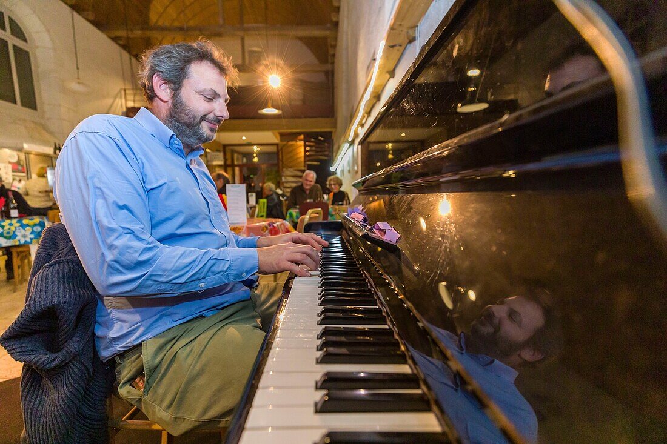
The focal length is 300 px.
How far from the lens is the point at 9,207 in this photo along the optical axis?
4.97 m

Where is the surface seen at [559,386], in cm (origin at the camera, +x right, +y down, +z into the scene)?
(27, 20, 37)

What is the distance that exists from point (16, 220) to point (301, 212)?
4.09 metres

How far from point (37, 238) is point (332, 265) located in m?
5.34

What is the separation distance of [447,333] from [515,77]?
50cm

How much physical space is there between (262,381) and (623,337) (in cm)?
49

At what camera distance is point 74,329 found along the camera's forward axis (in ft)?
2.90

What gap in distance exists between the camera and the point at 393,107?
1.44m

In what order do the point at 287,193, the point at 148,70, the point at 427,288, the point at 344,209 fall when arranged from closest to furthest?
1. the point at 427,288
2. the point at 148,70
3. the point at 344,209
4. the point at 287,193

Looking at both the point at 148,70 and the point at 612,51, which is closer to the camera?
the point at 612,51

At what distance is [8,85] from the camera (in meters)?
6.70

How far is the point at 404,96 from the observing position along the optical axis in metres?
1.29

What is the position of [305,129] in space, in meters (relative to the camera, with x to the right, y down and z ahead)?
(-1.05, -3.46, 11.27)

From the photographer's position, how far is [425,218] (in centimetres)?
92

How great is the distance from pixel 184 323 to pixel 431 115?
108 cm

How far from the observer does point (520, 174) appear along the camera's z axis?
0.50 metres

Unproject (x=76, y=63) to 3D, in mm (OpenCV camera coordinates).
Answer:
(-6839, -4215, 8047)

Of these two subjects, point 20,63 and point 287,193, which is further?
point 287,193

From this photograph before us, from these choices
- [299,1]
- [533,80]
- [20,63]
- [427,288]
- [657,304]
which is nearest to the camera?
[657,304]

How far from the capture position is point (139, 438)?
167 cm

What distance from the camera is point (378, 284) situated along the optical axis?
86cm

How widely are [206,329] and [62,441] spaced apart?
16.8 inches

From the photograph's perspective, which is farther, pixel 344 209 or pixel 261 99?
pixel 261 99
